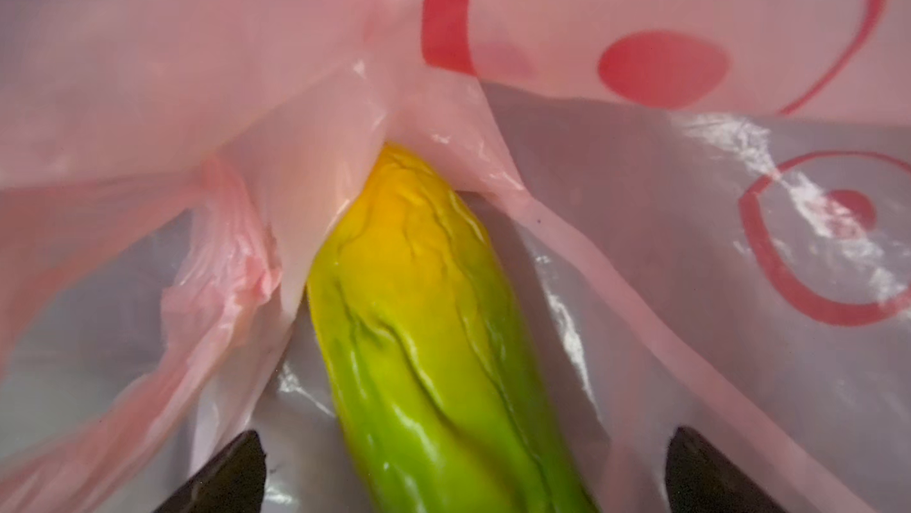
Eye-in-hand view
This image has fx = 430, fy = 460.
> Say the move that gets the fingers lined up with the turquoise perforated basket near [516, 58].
I can't spot any turquoise perforated basket.
> Point to the green-yellow fruit, then give the depth in inches.
[435, 345], 3.8 inches
